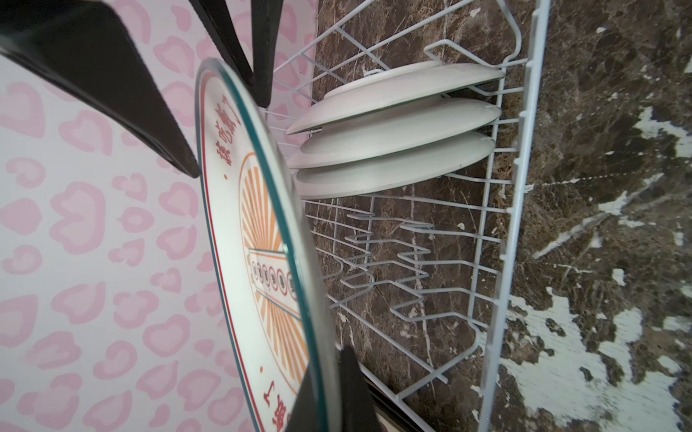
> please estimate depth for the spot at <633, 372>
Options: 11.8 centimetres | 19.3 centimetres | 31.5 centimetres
19.3 centimetres
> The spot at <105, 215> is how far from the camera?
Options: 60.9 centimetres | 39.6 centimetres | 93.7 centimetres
39.6 centimetres
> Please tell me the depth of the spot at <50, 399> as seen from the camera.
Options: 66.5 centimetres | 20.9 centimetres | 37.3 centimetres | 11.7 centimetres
37.3 centimetres
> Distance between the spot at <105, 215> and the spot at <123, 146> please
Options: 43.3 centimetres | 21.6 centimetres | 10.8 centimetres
10.8 centimetres
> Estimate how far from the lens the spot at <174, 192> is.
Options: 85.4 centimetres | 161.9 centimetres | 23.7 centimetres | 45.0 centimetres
45.0 centimetres
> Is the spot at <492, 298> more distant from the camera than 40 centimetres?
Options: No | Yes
No
